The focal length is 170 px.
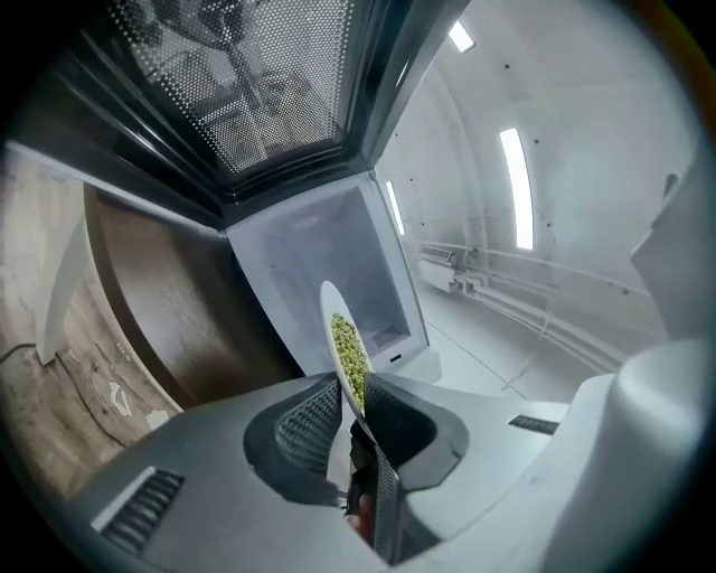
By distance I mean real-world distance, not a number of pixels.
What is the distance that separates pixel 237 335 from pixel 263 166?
193 mm

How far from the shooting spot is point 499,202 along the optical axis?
72.78 inches

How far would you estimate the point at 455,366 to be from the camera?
1838 mm

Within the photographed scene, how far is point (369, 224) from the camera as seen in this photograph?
0.257 meters

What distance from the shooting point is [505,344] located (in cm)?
178.1

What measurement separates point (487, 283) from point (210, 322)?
3.031 meters

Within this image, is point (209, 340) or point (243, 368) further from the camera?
point (243, 368)

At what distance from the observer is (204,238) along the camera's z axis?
173 millimetres

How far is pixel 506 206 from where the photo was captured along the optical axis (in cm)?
178.4

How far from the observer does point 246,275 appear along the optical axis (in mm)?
217

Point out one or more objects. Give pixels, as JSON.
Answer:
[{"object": "plate", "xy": [328, 300]}]

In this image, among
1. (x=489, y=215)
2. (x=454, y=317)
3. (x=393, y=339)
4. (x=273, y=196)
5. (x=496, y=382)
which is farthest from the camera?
(x=454, y=317)

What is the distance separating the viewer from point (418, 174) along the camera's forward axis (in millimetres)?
3022

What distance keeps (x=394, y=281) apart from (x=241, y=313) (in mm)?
237

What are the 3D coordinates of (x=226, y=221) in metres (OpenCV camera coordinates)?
(-0.163, -0.080, 0.172)

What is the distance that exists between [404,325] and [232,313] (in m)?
0.280

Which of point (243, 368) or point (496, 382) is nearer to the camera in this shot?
point (243, 368)

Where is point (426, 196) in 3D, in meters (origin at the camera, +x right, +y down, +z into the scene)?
(1.431, -1.844, 3.119)
